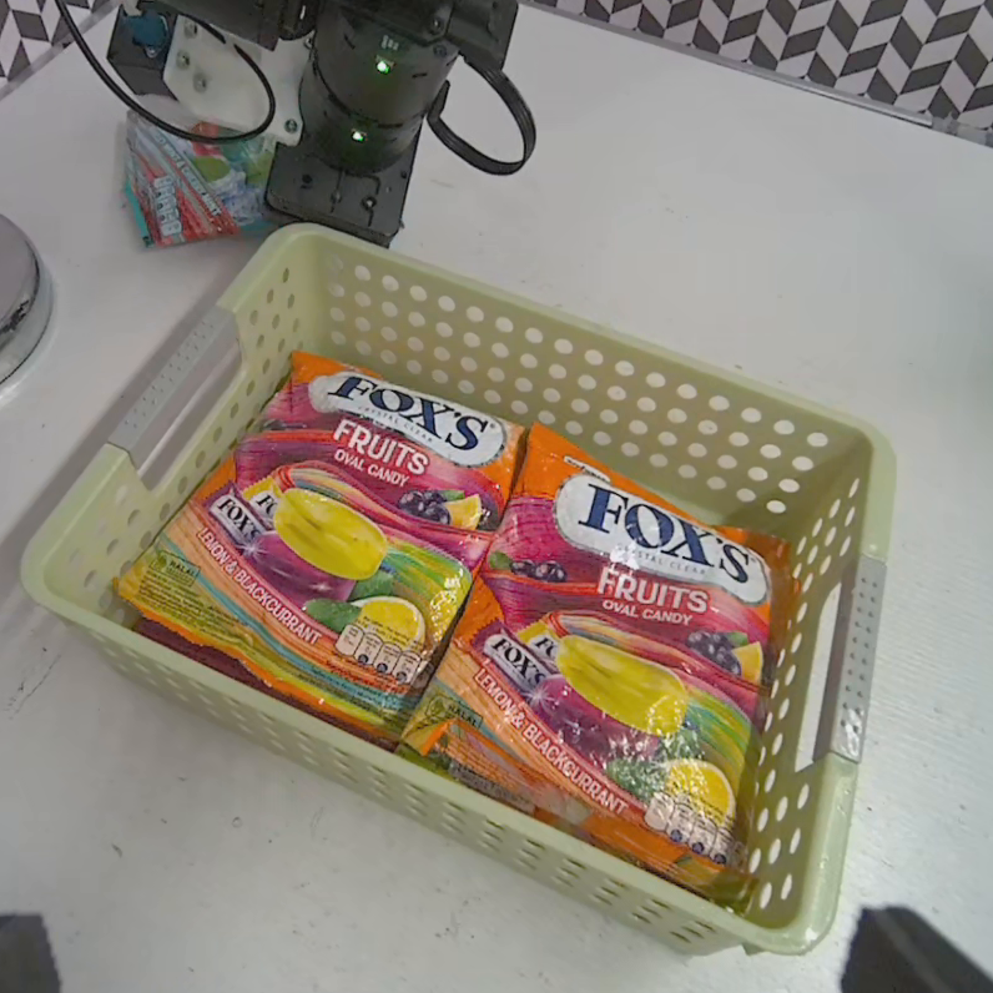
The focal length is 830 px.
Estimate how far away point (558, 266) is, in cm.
50.7
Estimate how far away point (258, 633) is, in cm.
32.4
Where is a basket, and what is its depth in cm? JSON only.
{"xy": [766, 462], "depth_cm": 38.1}
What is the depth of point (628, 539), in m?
0.350
